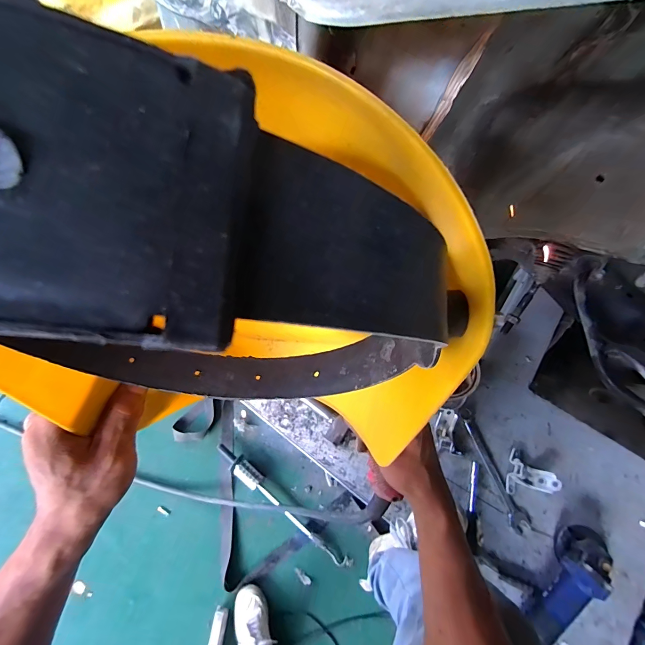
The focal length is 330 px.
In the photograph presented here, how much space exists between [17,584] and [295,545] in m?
1.152

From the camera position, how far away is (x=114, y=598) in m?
1.151

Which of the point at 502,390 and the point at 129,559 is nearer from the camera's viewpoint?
the point at 502,390

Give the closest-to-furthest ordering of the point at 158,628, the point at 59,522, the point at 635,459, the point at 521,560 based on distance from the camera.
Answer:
1. the point at 59,522
2. the point at 521,560
3. the point at 635,459
4. the point at 158,628

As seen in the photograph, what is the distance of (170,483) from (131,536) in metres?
0.218

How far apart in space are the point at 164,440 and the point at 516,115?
1.446 metres

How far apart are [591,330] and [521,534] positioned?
1.609 ft

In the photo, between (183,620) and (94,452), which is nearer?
(94,452)

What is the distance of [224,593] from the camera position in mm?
1118

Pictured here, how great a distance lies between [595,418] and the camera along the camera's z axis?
4.300ft

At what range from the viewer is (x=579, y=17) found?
0.252 m

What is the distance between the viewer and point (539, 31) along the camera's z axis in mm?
267

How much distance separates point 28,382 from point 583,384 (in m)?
1.742

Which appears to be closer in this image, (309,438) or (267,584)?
(309,438)

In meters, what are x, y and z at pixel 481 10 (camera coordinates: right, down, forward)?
(0.057, -0.112, 0.117)

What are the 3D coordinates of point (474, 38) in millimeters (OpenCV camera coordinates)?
(107, -199, 229)

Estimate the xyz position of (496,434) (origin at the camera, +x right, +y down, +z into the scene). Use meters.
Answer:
(0.452, 0.292, 0.848)

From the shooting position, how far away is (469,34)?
0.228 metres

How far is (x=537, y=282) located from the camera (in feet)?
2.068

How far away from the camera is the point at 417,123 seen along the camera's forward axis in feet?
0.919

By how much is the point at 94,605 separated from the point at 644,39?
184.1 centimetres

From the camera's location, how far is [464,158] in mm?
449

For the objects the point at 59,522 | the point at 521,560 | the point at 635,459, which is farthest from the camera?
the point at 635,459
